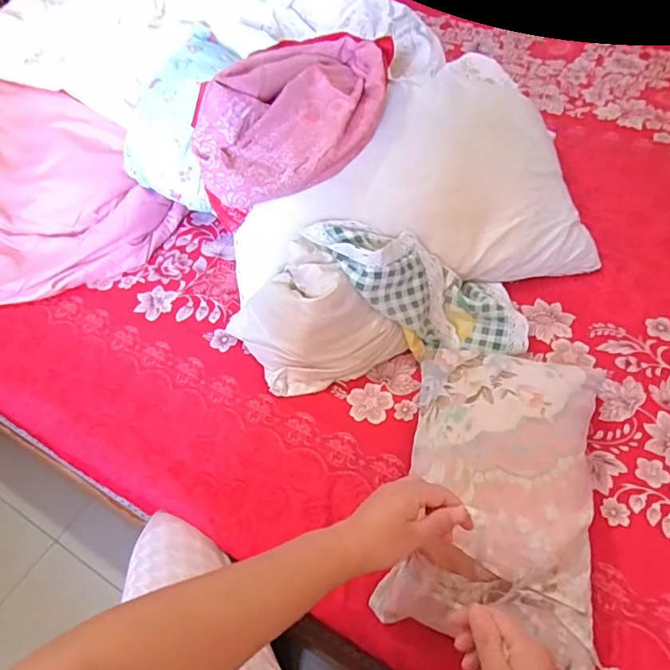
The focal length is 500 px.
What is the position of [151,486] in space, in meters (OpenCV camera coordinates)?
(-0.255, 0.210, 0.697)

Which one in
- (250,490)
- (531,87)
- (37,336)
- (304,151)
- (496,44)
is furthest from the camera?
(496,44)

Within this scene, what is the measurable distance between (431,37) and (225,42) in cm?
45.5

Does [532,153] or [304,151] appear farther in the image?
[532,153]

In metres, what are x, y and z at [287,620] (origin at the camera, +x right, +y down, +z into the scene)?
(-0.039, 0.232, 0.409)

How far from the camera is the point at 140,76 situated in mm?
982

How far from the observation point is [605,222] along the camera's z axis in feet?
3.221

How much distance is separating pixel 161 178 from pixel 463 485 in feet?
2.449

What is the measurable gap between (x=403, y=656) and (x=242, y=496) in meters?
0.271

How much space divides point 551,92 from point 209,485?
4.065ft

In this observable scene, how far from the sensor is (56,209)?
94.5cm

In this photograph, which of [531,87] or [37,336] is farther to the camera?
[531,87]

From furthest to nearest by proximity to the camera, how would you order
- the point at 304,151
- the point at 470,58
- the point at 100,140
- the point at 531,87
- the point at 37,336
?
1. the point at 531,87
2. the point at 470,58
3. the point at 100,140
4. the point at 37,336
5. the point at 304,151

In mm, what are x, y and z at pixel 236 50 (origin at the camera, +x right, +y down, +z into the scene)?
(-209, -603, 1065)

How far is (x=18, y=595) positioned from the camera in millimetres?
1102

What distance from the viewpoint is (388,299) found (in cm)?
77.0

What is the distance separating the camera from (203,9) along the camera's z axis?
3.386 ft

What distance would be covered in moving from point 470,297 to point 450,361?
0.138m

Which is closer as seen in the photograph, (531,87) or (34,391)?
(34,391)

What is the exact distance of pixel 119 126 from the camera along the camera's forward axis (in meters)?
0.968

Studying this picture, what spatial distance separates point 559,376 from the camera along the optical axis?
687 millimetres

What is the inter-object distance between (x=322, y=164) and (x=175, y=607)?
0.616m

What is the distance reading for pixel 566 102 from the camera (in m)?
1.242
